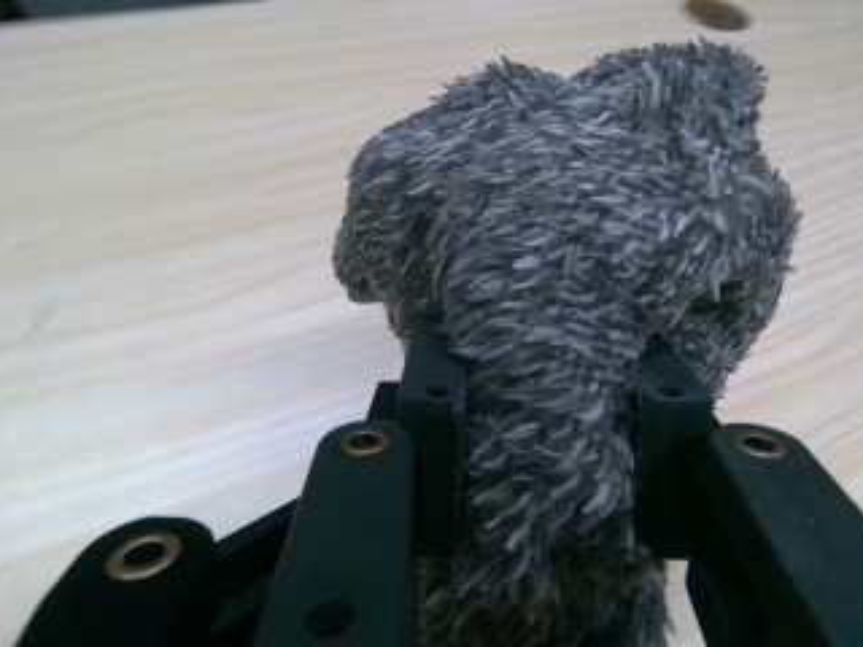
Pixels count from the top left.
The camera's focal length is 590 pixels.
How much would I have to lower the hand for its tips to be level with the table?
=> 10.3 cm
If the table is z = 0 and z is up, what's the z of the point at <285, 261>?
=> 0.0 cm
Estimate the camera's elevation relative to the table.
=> 19.8 cm
